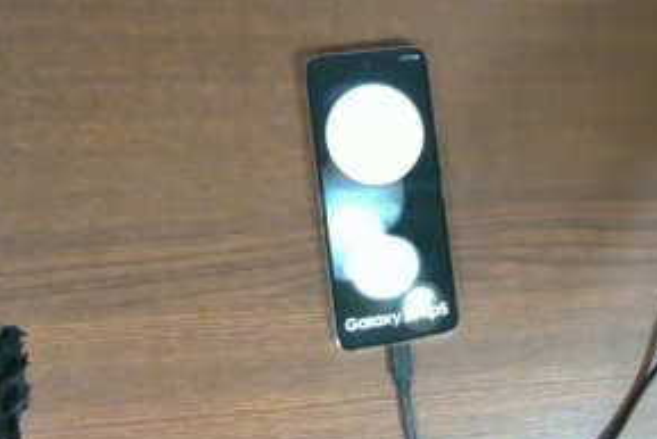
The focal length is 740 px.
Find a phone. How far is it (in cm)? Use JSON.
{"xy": [376, 153], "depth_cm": 41.9}
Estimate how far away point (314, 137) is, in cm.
41.3
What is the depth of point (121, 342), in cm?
38.6
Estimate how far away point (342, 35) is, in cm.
42.6
